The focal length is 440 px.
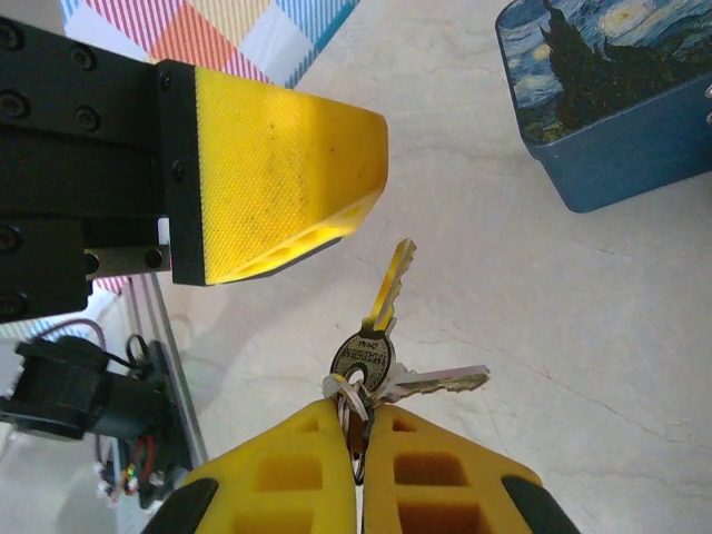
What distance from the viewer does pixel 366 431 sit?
0.08 meters

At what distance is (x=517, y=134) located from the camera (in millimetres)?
330

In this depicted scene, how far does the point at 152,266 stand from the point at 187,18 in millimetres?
594

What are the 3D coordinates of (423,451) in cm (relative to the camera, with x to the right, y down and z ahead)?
(1.2, 3.0, 7.2)

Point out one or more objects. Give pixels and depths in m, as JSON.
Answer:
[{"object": "key", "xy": [384, 334], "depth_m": 0.108}, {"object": "blue tin", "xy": [612, 100], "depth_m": 0.205}]

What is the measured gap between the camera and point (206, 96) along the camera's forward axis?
0.369ft

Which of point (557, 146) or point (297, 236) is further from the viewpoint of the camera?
point (557, 146)

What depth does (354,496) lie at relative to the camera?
61 mm

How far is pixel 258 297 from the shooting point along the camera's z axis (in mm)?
457

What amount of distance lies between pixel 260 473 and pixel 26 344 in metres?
0.42

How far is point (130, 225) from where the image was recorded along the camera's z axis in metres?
0.14

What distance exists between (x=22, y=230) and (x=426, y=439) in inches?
3.93

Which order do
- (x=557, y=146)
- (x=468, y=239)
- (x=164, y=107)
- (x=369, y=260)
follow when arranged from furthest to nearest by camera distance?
(x=369, y=260), (x=468, y=239), (x=557, y=146), (x=164, y=107)

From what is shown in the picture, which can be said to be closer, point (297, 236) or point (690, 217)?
point (297, 236)

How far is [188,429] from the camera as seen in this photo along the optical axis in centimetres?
43.5

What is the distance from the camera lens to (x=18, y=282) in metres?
0.10

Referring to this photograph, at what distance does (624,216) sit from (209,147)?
241 mm

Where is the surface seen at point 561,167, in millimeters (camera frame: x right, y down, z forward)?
(114, -55, 234)
